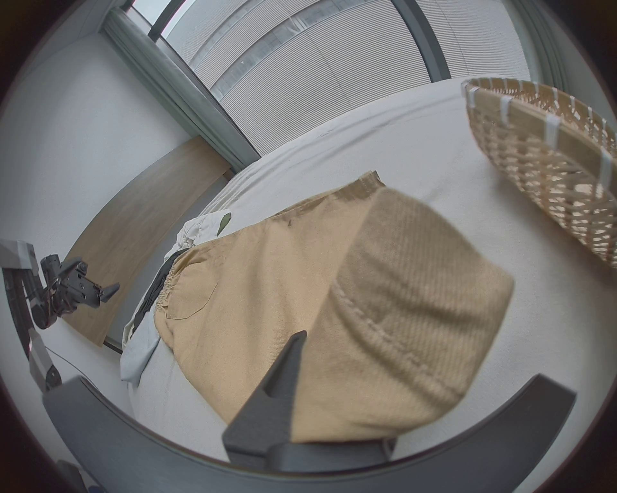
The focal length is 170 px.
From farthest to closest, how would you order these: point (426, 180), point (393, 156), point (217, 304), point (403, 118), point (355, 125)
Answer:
point (355, 125)
point (403, 118)
point (393, 156)
point (217, 304)
point (426, 180)

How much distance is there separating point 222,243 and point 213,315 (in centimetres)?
14.8

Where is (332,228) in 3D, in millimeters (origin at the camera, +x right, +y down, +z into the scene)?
(24, -18, 162)

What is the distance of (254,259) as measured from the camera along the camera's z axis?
0.193m

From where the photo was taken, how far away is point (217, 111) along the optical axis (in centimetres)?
88.1

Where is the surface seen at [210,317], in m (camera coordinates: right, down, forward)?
(-0.113, 0.081, 0.165)

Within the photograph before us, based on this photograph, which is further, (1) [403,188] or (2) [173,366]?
(2) [173,366]

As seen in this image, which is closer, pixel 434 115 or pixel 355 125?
pixel 434 115

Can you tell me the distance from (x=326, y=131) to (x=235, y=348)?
72.2 cm

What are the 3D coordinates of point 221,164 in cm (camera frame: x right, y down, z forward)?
(-69.7, -66.5, 115.9)

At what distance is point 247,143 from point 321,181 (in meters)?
1.148

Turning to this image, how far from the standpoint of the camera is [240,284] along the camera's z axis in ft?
0.579

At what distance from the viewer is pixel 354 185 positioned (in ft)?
0.562

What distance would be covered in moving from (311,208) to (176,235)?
1043mm

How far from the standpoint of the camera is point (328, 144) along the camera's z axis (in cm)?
41.7

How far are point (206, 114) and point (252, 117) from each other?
13.27 inches

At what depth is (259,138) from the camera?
1.112 meters

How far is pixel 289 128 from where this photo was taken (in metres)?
1.019

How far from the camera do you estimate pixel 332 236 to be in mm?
154

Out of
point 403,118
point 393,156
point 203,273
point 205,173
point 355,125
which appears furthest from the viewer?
point 205,173

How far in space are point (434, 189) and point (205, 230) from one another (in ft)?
1.840

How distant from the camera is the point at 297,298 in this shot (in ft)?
0.424
